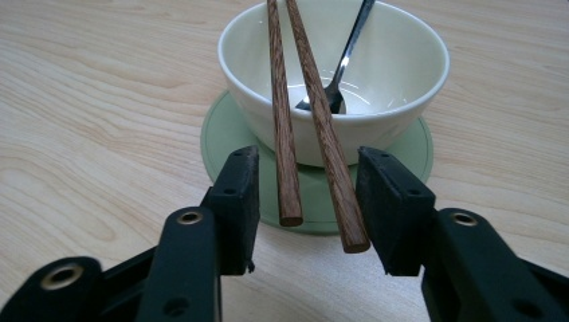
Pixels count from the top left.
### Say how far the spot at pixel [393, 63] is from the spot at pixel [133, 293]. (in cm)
18.8 centimetres.

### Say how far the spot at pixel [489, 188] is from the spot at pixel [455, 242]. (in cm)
15.1 centimetres.

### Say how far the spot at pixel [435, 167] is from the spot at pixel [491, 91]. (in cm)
10.7 centimetres.

